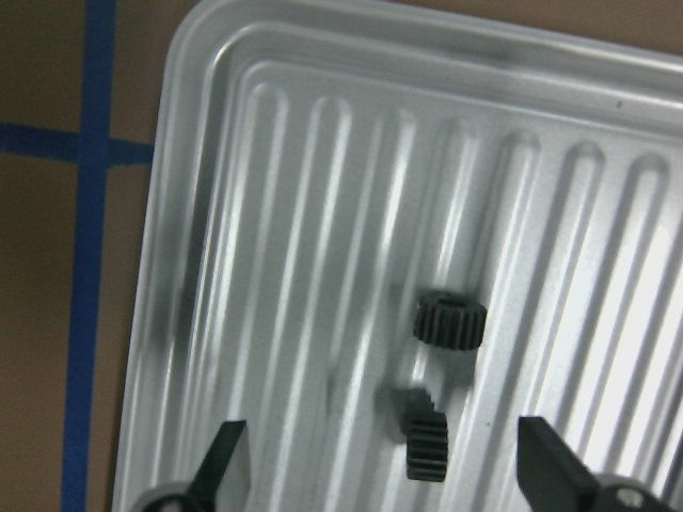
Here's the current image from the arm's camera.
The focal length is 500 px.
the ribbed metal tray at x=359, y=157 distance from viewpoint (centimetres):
16.0
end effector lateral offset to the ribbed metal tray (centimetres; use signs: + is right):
-0.7
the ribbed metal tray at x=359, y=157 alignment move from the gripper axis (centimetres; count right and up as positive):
[-0.7, 8.9]
